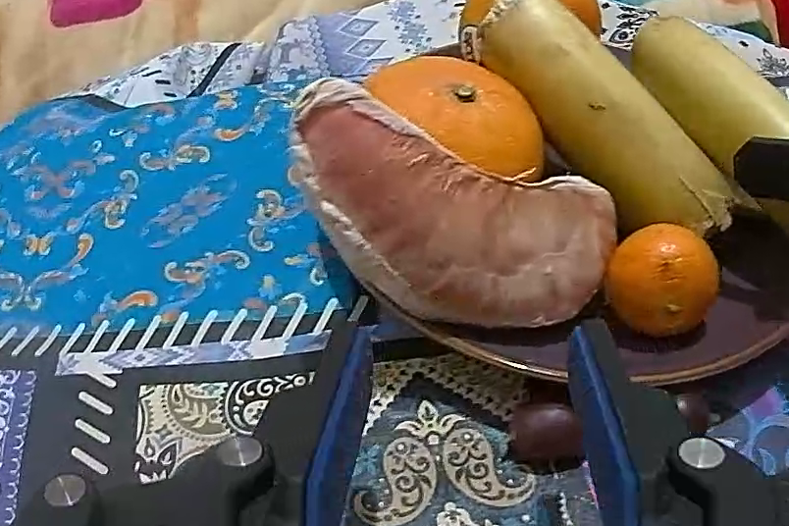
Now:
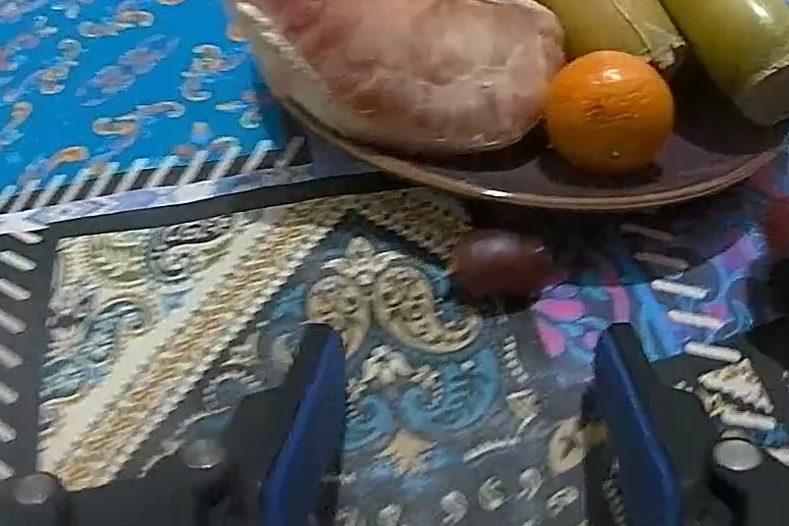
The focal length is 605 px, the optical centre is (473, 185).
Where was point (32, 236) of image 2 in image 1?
[108, 379]
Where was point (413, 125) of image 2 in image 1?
[483, 312]
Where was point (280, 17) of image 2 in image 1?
[360, 217]
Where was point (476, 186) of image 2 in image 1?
[536, 367]
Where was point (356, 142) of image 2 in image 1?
[428, 323]
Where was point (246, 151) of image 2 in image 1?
[315, 309]
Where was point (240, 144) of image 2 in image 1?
[308, 302]
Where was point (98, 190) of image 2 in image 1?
[172, 339]
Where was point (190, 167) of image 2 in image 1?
[262, 322]
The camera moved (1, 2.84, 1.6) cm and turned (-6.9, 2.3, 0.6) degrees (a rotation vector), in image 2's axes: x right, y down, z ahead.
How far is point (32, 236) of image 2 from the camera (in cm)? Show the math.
In image 1: (108, 379)
Lens distortion: too large to triangulate
Depth by eye ≈ 14.3 cm
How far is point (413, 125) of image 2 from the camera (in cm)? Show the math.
In image 1: (483, 312)
Lens distortion: small
Corrected for the turn = (483, 312) rotated by (6.9, -2.3, -0.6) degrees = (460, 237)
Parallax in y = 237 - 125 = 112 px
Pixels from centre = 237 - 185 = 52 px
Depth = (focal length × move down - pixels from centre × move ahead) / parallax = (605 × 2.84 - 52 × 1.6) / 112 = (1718.2 - 83.2) / 112 = 1635 / 112 = 14.6 cm
